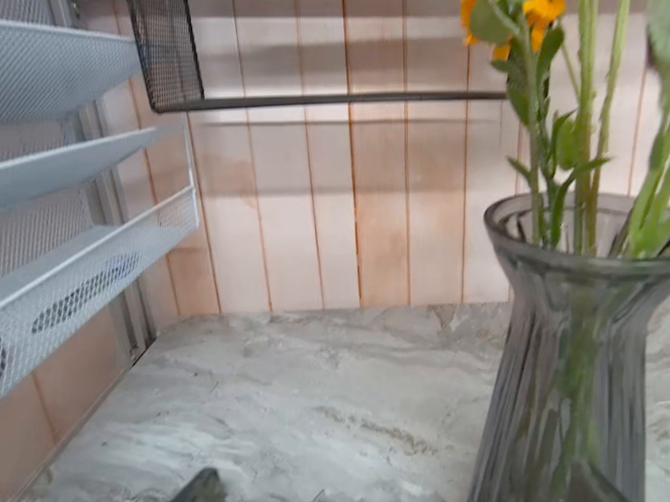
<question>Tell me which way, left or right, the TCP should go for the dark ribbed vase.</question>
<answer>right</answer>
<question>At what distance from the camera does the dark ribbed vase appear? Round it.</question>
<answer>20 cm</answer>
